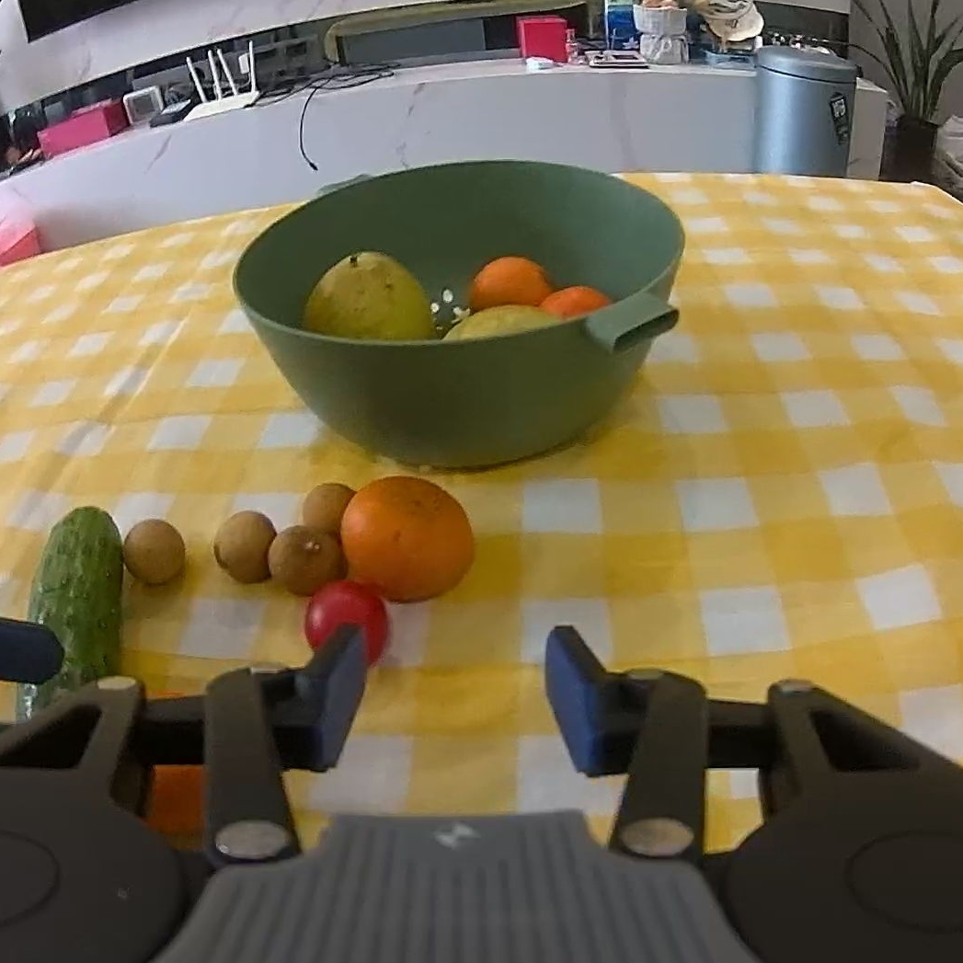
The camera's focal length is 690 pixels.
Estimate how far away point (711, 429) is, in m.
0.293
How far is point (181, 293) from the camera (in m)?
0.464
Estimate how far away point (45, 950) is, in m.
0.036
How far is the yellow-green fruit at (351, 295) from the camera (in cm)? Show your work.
Physical span ≈ 5.3 cm
Edges: (309, 295), (426, 295)
Span in the image = 426 − 309 = 117 px
Distance = focal length × physical span / span in the image = 690 × 5.3 / 117 = 31.3 cm
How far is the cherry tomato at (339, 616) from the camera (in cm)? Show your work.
Physical span ≈ 2.9 cm
Edges: (306, 607), (389, 631)
Span in the image = √((389 − 306)² + (631 − 607)²) = 86 px
Distance = focal length × physical span / span in the image = 690 × 2.9 / 86 = 23.3 cm
